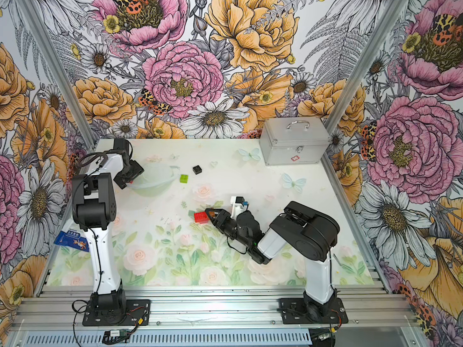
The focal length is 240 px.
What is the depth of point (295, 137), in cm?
105.1
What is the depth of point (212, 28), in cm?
86.3
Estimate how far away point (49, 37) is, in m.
0.877
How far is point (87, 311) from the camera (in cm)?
75.5
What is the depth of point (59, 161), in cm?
99.2
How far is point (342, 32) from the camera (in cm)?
87.7
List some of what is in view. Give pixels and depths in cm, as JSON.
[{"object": "silver metal case", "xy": [294, 140], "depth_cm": 105.3}]
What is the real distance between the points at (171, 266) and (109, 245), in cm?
30.2
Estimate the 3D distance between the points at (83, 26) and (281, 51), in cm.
73.0
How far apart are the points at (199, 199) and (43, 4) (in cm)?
88.6
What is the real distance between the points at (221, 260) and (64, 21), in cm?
100.1
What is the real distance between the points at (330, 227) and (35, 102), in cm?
98.2
